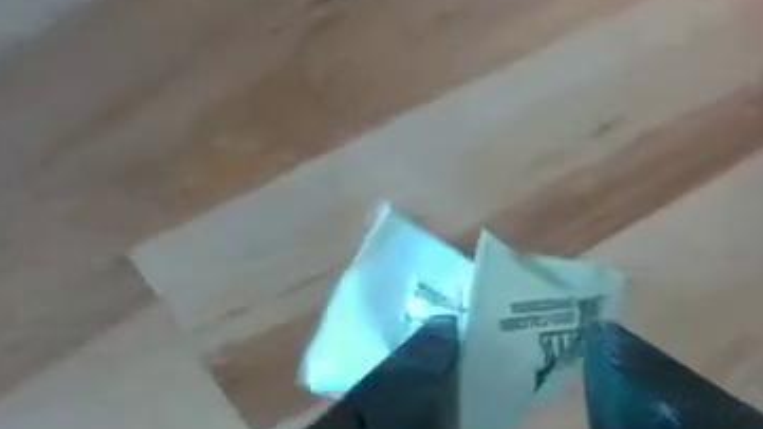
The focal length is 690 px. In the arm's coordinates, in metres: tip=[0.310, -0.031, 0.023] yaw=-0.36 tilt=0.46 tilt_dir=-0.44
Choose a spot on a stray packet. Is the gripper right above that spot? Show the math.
Stray packet: at (404, 284)
Where the gripper would land: (478, 306)
Gap right in the image ≈ -0.011 m
Gap up in the image ≈ 0.003 m
Image right, in the arm's axes = (cos(yaw), sin(yaw)) = (cos(-0.36), sin(-0.36)) = (0.936, -0.352)
Image up, in the arm's axes = (-sin(yaw), cos(yaw)) = (0.352, 0.936)
Move = gap right × image right + gap up × image up = -0.011 × (0.936, -0.352) + 0.003 × (0.352, 0.936) = (-0.009, 0.007) m
Goal = tip + move = (0.310, -0.031) + (-0.009, 0.007) = (0.301, -0.024) m
Distance to move = √((-0.009)² + 0.007²) = 0.011 m
Lined up (within 0.02 m)? 0.011 < 0.02, so yes
